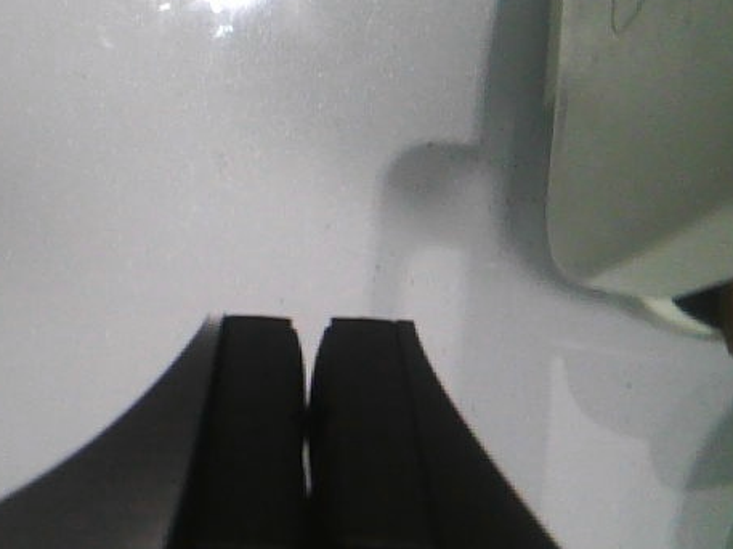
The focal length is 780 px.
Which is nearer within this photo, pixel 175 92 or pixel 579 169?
pixel 579 169

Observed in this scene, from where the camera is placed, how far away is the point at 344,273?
1.121ft

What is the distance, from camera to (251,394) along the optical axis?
97 mm

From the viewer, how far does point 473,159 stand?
361mm

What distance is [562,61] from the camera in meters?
0.283

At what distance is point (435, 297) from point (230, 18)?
0.513 feet

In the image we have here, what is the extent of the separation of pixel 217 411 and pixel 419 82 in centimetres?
29.2

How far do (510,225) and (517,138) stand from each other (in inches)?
1.64

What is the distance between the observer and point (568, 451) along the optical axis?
34.8 cm

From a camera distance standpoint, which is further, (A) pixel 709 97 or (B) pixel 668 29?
(B) pixel 668 29

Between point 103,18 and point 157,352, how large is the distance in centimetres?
14.9

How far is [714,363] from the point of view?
0.366 metres

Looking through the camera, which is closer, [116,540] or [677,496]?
[116,540]

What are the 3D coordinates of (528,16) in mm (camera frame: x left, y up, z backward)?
(-78, 124, -376)

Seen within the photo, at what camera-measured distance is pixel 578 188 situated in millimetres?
247

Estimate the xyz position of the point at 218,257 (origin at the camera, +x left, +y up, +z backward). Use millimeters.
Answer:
(63, 7, -331)

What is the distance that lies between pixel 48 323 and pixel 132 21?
0.136 meters

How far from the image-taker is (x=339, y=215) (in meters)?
0.345

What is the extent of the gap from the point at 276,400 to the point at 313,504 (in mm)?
16

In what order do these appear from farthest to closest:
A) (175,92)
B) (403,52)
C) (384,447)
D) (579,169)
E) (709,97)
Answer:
(403,52)
(175,92)
(579,169)
(709,97)
(384,447)

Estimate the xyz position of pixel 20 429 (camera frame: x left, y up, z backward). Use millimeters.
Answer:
(138, -62, -315)

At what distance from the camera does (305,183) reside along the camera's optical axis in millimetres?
344

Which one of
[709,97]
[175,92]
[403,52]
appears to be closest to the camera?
[709,97]
